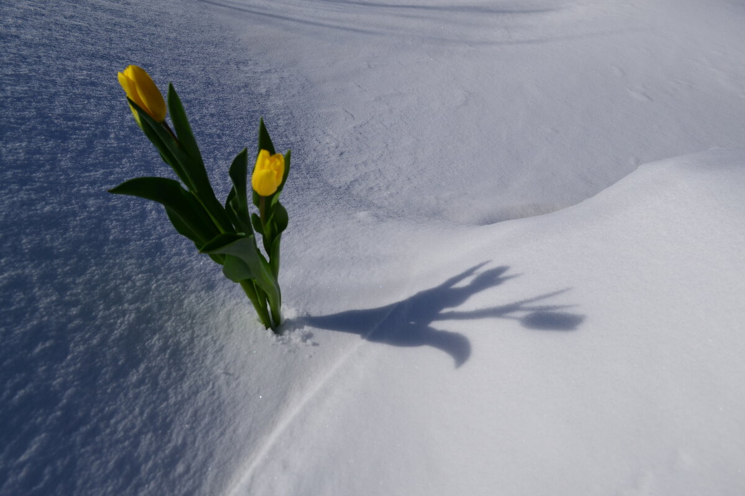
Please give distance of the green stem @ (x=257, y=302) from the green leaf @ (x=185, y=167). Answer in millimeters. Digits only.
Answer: 168
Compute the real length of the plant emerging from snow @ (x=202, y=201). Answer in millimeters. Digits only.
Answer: 273
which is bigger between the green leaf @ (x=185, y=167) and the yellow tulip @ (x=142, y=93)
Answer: green leaf
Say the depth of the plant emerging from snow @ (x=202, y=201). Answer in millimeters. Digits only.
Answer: 657
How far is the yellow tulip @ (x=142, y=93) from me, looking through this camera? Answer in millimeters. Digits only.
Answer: 586
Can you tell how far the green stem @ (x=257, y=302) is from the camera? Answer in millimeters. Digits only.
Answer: 725
